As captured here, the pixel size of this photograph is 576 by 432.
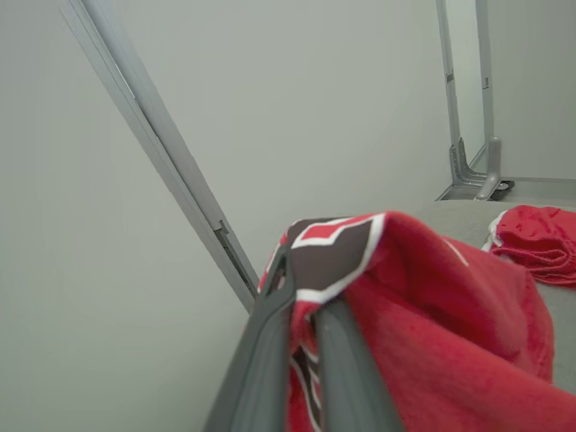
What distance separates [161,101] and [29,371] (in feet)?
1.476

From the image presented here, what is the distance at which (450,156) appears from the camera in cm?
112.6

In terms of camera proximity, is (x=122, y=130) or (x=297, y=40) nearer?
(x=122, y=130)

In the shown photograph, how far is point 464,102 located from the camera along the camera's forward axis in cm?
104.5

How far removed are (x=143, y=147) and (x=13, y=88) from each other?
0.171 meters

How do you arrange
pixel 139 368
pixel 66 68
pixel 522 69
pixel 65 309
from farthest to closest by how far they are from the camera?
pixel 522 69 → pixel 139 368 → pixel 65 309 → pixel 66 68

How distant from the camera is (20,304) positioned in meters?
0.419

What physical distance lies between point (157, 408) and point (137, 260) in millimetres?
289

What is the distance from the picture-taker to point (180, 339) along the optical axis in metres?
0.574

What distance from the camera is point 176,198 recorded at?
53.3 cm

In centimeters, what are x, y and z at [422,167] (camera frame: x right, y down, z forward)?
(47.4, -16.9, 101.6)

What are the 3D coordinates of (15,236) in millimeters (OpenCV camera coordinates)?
(-364, 28, 406)

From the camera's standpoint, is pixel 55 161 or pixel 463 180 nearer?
pixel 55 161

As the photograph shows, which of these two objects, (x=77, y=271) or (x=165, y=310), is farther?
(x=165, y=310)

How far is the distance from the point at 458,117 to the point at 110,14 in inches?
44.73

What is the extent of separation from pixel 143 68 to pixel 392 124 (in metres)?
0.674

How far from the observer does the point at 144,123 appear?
48.2 cm

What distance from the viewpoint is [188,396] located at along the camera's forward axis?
600 millimetres

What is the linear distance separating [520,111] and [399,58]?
441 millimetres

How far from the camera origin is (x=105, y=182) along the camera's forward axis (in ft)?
1.515

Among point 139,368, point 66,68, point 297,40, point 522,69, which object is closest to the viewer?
point 66,68

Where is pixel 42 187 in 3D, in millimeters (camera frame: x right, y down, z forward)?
(-336, -39, 416)

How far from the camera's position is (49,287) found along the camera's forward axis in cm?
43.8
